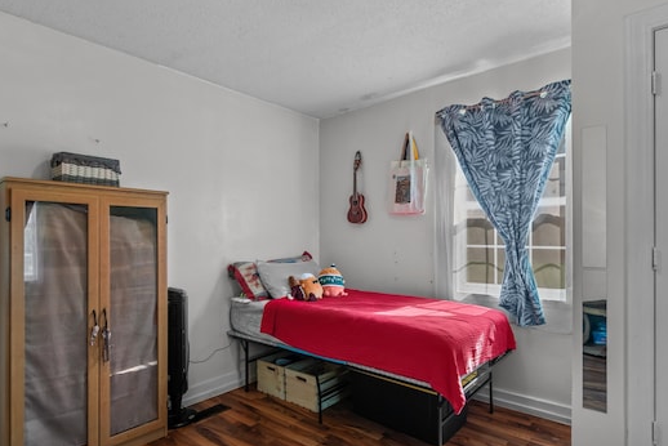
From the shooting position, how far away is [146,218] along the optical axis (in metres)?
2.46

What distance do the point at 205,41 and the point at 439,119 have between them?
1.94 meters

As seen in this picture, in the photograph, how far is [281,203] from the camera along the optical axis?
388 cm

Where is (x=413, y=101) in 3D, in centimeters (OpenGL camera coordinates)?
(72, 111, -354)

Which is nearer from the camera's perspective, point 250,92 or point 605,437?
point 605,437

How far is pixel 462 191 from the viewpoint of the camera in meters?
3.28

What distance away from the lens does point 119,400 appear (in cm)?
229

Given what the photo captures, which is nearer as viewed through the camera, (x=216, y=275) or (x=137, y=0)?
(x=137, y=0)

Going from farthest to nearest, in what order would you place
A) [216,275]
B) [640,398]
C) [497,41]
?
1. [216,275]
2. [497,41]
3. [640,398]

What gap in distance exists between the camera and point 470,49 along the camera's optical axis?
2.77m

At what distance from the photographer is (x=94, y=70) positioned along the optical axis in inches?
102

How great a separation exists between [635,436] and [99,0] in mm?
3485

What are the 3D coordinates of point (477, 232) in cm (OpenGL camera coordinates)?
(118, -8, -320)

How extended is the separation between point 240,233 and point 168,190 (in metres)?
0.77

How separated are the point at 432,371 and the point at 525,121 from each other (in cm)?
192

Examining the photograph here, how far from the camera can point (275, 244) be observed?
3.79 metres

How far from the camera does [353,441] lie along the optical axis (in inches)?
95.9

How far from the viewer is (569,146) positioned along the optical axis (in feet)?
9.08

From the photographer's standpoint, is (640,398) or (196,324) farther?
(196,324)

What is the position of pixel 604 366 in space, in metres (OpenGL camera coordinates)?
(1.29, -0.69, -1.87)

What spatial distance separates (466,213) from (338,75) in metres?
1.55

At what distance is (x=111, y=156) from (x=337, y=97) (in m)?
1.99

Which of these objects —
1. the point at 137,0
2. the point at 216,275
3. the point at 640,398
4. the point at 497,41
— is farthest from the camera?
the point at 216,275
